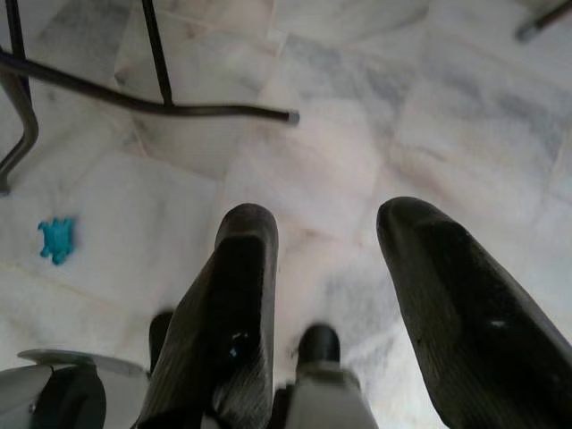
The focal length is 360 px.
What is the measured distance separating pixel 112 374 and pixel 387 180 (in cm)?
52.0

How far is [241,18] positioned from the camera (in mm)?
754

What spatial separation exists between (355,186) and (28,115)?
1.774ft

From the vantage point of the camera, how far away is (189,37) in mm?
763

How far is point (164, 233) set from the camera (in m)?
0.687

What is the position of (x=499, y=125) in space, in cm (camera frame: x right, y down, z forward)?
(39.4, -15.8, 65.8)

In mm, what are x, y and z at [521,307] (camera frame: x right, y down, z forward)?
(40, 16, 60)

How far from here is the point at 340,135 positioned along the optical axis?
2.240ft

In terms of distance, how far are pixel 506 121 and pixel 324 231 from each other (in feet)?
1.284

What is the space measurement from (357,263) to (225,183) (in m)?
0.287

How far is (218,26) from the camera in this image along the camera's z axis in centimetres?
75.9

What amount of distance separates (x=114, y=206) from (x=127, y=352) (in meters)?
0.278

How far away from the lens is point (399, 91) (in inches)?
26.95

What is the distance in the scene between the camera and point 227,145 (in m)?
0.703

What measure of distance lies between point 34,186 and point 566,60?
1.063m

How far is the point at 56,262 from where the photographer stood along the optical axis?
0.685 m

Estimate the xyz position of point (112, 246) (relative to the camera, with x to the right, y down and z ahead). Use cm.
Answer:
(-33.4, 6.7, 69.2)

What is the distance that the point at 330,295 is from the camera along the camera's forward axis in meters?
0.639
